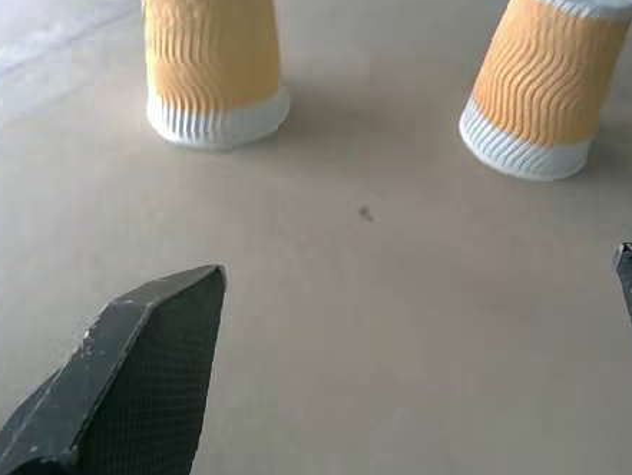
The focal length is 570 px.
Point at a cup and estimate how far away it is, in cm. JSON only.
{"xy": [530, 116], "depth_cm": 26.4}
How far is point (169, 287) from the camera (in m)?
0.084
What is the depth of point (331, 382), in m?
0.186
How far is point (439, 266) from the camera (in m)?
0.228
